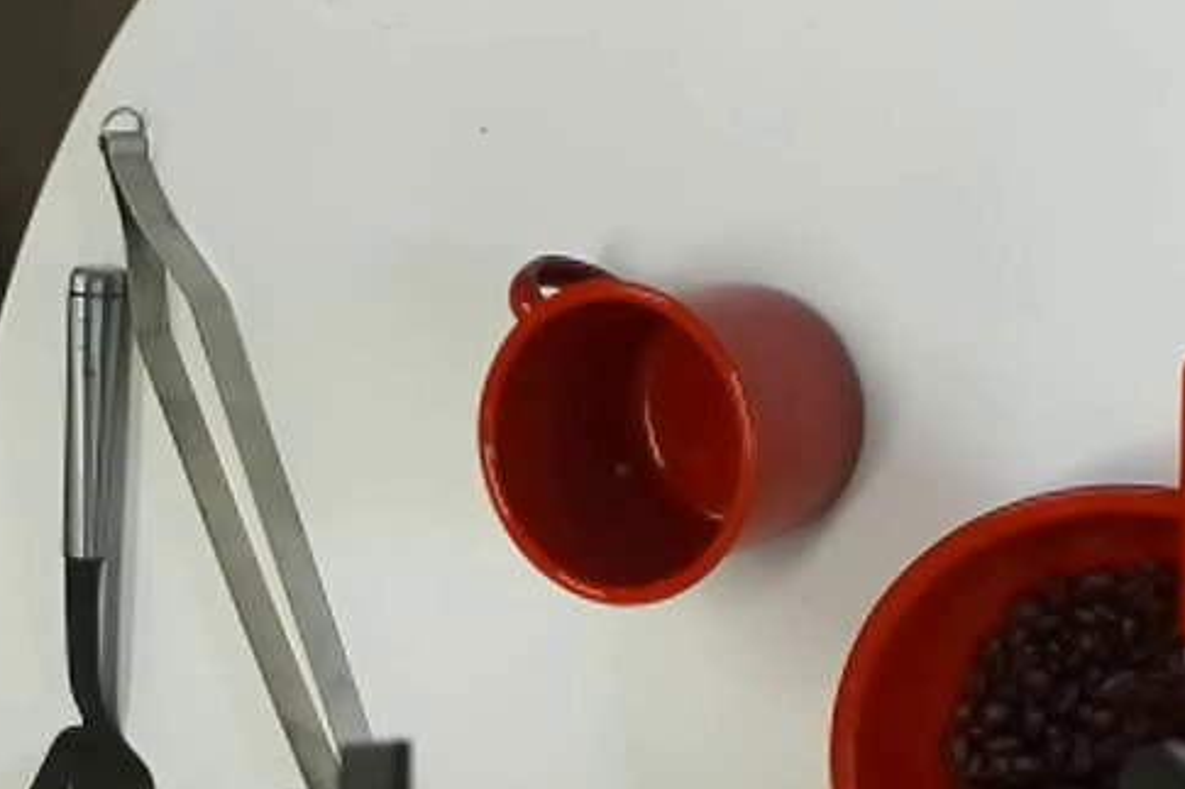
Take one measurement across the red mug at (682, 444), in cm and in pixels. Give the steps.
Actual span ≈ 11.2 cm
Opposite edges: (479, 414), (851, 469)
Span in the image = √((851 − 479)² + (469 − 414)²) = 376 px
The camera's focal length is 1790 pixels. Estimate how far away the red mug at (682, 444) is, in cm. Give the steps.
Distance = focal length × actual span / span in the image = 1790 × 11.2 / 376 = 53.3 cm
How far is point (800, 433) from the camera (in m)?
0.51
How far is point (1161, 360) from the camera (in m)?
0.49
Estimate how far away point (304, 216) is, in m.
0.68
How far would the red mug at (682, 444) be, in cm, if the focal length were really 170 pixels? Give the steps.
Distance = focal length × actual span / span in the image = 170 × 11.2 / 376 = 5.1 cm
